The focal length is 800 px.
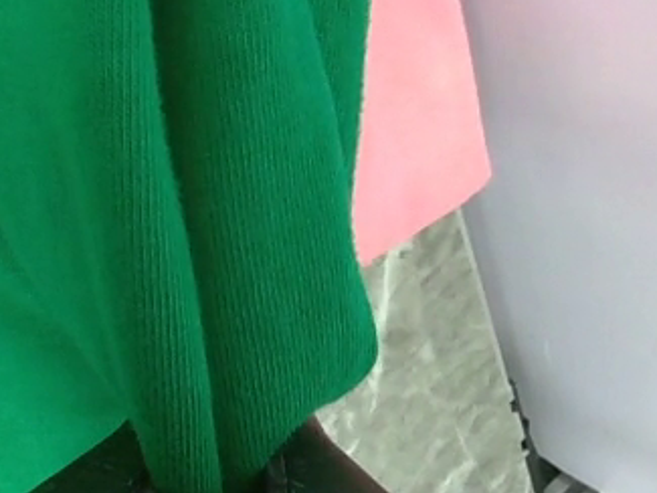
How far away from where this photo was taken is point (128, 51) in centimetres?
10.1

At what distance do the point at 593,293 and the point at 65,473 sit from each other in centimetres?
30.7

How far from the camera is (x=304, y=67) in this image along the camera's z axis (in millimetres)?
108

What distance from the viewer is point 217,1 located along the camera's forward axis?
10.3 cm

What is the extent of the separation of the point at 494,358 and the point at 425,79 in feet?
0.49

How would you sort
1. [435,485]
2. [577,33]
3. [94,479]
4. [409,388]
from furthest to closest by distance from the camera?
[435,485]
[409,388]
[577,33]
[94,479]

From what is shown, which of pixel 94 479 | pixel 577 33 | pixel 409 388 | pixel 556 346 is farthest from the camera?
pixel 556 346

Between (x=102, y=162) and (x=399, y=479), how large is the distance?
293mm

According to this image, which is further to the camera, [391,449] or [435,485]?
[435,485]

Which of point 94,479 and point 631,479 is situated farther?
point 631,479

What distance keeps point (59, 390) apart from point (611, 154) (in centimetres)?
22.4

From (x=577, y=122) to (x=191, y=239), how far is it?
0.792ft

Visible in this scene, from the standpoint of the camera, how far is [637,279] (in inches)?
13.12

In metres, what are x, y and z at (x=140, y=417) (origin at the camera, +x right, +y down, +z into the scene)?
(-0.024, 0.022, 0.098)

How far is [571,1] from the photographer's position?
0.931ft

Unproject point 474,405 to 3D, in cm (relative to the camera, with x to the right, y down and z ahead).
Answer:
(6.8, 7.5, 37.8)

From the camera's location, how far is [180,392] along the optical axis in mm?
97

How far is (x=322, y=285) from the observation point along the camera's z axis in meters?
0.11

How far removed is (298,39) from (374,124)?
173 millimetres

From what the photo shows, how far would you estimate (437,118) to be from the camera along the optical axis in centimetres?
29.4

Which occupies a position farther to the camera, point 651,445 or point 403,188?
point 651,445

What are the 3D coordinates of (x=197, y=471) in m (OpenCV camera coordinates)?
(-0.017, 0.028, 0.098)

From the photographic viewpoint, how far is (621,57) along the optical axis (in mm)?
281
